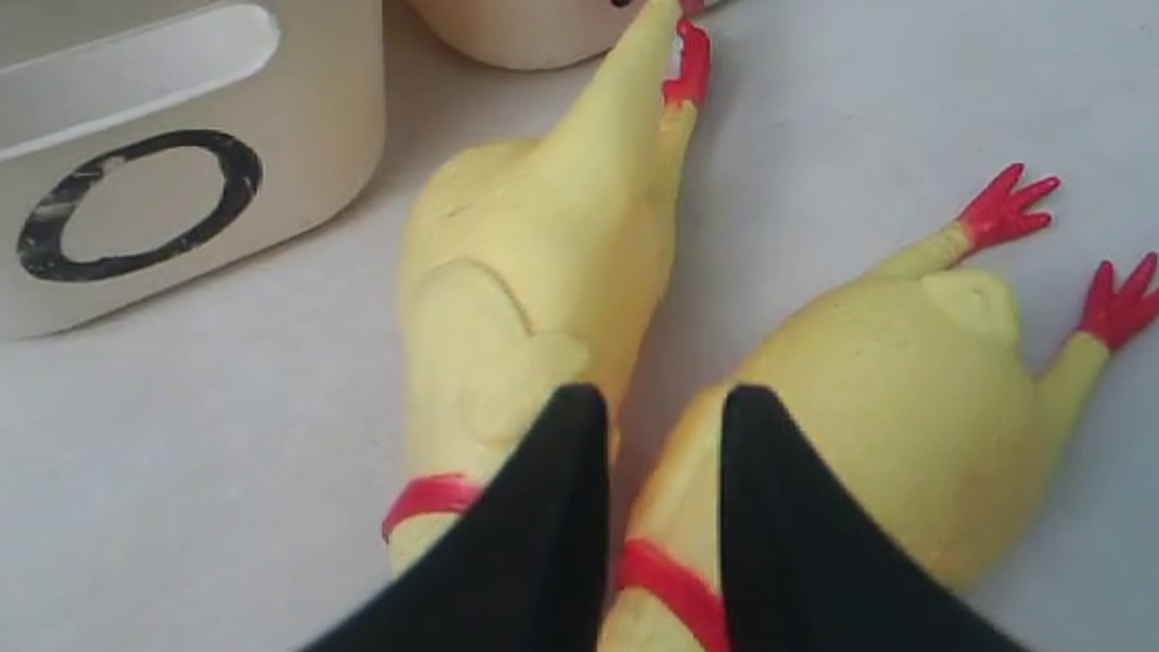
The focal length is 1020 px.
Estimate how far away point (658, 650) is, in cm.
24.0
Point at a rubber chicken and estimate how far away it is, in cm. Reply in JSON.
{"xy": [537, 260], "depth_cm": 25.7}
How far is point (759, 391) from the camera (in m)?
0.115
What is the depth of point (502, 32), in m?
0.380
